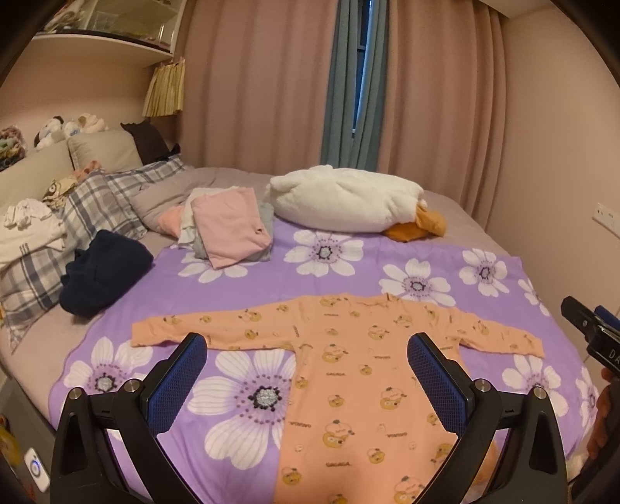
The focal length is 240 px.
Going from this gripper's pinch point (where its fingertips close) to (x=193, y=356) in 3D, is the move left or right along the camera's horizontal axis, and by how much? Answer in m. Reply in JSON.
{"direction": "left", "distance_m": 0.052}

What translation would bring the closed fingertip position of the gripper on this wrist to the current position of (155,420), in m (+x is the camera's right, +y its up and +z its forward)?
(-0.053, -0.019, -0.073)

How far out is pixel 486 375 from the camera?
35.9 centimetres

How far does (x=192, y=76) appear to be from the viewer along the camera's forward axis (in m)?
1.092

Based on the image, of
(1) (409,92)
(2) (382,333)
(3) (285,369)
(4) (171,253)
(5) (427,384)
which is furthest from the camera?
(1) (409,92)

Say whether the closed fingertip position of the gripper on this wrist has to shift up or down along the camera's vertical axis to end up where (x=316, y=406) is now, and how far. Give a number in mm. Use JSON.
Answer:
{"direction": "down", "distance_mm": 182}

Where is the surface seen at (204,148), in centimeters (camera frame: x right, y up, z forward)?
(-72.1, 80.6, 138.6)

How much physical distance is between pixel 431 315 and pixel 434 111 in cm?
129.9

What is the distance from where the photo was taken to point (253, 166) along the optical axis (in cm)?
144.2

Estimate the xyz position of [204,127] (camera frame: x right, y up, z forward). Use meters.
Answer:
(-0.713, 0.936, 1.307)

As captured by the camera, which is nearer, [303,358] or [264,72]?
[303,358]

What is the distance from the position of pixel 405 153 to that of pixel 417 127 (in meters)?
0.196

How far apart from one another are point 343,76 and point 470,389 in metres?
1.556

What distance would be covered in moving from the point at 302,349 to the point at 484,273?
0.709 m

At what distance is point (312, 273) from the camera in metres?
0.666

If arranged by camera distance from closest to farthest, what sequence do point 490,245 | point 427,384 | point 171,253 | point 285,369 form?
point 427,384 < point 285,369 < point 171,253 < point 490,245

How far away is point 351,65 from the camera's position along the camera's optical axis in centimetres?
103.5

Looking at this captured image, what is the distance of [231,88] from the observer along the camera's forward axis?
1169 millimetres

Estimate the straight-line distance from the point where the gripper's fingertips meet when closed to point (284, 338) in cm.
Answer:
34.1

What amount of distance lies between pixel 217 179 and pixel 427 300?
1.218 meters

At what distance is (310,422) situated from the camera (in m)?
0.297

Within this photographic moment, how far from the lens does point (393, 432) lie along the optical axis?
0.928 feet

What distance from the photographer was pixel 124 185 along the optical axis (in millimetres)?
785

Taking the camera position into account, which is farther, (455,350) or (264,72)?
(264,72)

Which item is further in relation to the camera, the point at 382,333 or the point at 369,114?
the point at 369,114

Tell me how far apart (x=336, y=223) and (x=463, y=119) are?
1247 millimetres

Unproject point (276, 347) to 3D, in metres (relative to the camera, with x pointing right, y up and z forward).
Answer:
(-0.062, -0.155, 0.429)
